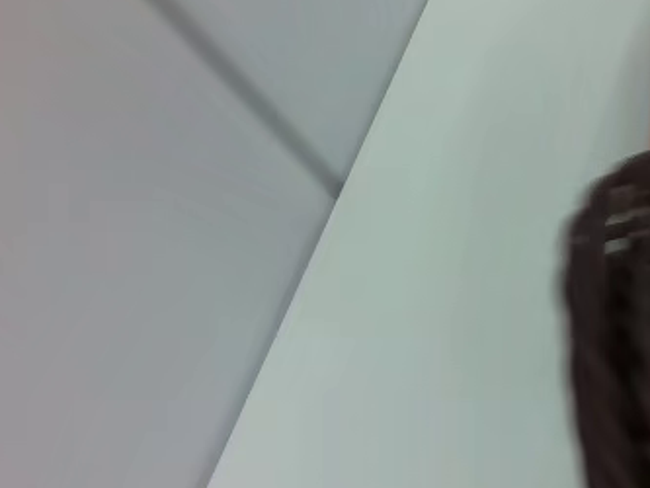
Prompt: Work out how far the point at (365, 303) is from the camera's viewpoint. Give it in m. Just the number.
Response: 0.460

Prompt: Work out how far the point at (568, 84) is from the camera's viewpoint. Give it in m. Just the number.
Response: 0.456

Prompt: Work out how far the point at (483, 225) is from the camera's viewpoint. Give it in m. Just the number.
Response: 0.446

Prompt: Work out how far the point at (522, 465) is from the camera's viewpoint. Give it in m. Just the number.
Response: 0.386

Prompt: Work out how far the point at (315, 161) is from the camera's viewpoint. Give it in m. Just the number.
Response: 0.494

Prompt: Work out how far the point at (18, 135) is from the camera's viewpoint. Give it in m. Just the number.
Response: 0.380

